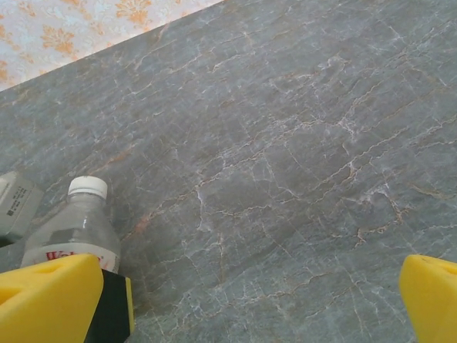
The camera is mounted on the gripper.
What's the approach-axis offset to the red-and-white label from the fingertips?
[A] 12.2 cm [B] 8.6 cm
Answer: [B] 8.6 cm
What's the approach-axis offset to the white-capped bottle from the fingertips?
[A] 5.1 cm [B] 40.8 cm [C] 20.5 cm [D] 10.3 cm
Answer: [D] 10.3 cm
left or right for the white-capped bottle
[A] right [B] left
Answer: [B] left
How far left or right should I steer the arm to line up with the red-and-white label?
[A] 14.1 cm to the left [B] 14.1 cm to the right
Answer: [A] 14.1 cm to the left
